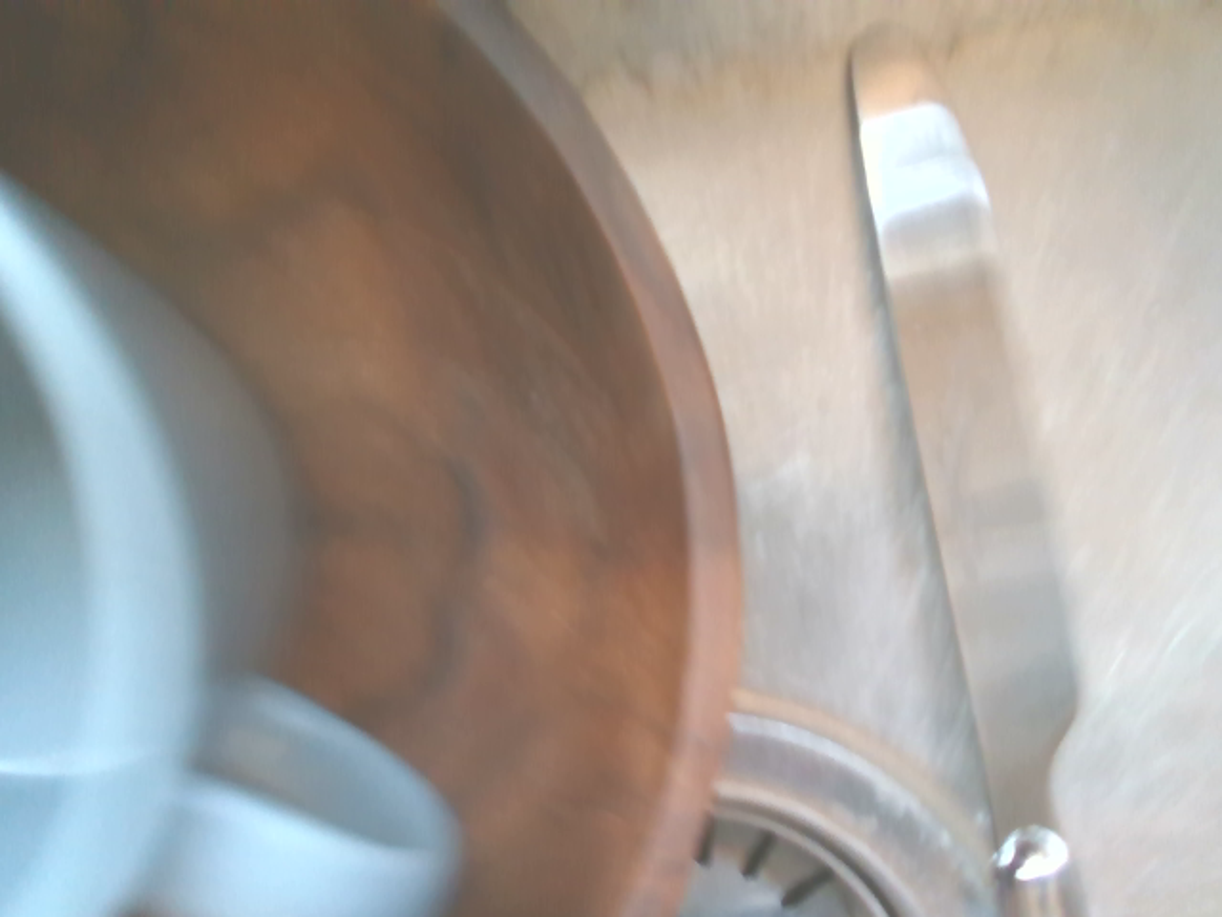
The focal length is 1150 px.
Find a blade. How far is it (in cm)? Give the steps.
Pixel: (930, 214)
Edges: (919, 441), (1020, 421)
Apparent size = √((1020 − 919)² + (441 − 421)²) = 103 px
Real size ≈ 1.7 cm
Depth = focal length × real size / apparent size = 1150 × 1.7 / 103 = 19.0 cm
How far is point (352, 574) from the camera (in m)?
0.20
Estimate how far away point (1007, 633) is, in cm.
19.8
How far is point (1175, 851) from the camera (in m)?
0.20
